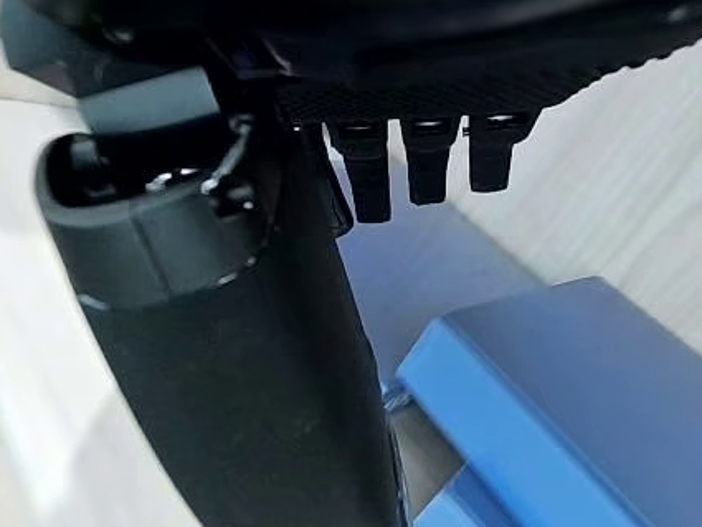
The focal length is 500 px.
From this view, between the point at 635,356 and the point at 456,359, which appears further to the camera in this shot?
the point at 635,356

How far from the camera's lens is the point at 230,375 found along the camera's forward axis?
6.5 cm

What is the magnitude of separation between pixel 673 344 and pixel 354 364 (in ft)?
0.960

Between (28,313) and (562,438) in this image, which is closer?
(562,438)

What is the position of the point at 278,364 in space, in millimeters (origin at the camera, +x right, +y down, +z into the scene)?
(-9, 13, 65)

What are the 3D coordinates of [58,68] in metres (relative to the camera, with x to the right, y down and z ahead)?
(-0.035, -0.024, 0.061)

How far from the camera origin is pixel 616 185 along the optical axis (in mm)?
307

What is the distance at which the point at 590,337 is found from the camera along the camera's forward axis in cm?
24.9

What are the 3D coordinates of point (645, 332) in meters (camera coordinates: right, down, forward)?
(0.174, 0.041, 0.285)

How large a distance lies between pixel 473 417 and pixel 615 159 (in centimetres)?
20.7

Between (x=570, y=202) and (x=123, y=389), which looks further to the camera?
(x=570, y=202)

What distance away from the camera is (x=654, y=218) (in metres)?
0.297

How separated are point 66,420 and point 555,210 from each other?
303mm

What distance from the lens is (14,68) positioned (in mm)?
63

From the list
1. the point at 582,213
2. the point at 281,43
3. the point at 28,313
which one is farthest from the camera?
the point at 582,213

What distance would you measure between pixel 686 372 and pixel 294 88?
0.291m

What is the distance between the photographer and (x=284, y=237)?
0.201ft

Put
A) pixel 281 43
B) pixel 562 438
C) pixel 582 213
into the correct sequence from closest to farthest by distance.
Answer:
pixel 281 43 < pixel 562 438 < pixel 582 213

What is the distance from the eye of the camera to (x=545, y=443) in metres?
0.178

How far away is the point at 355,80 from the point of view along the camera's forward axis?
6.1cm

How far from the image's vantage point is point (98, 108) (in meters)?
0.063

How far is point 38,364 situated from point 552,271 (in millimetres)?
306

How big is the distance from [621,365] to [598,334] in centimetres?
2.2
